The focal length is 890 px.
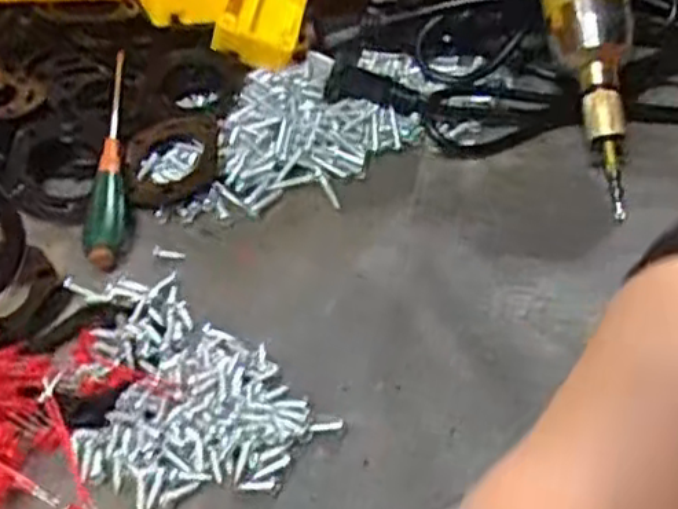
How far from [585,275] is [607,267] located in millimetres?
11

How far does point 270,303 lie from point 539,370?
0.108m

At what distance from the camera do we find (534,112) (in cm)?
46.1

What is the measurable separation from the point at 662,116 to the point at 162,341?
283 mm

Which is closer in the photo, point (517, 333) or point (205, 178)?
point (517, 333)

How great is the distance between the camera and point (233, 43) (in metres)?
0.462

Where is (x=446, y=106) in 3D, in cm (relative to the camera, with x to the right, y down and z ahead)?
(5.4, -7.5, 45.3)

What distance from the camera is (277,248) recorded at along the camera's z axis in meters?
0.384

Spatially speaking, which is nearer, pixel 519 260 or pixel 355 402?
pixel 355 402

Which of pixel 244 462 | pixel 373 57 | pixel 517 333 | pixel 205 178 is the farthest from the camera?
pixel 373 57

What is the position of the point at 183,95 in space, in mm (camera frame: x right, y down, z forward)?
(-80, -82, 456)

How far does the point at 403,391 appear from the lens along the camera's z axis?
331 millimetres

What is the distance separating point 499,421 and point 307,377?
7.1cm

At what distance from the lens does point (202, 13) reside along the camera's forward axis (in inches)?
18.54

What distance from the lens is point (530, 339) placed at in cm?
35.2

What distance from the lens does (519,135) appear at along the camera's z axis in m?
0.453

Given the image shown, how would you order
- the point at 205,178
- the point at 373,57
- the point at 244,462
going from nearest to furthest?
the point at 244,462
the point at 205,178
the point at 373,57

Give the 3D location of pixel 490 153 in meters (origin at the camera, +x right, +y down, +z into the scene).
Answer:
(0.075, -0.050, 0.444)

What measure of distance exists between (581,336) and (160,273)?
173 millimetres

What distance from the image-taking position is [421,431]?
0.318m

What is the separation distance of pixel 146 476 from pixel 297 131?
0.199 m

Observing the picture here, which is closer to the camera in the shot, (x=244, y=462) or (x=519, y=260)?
(x=244, y=462)

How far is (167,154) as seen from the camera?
428 mm
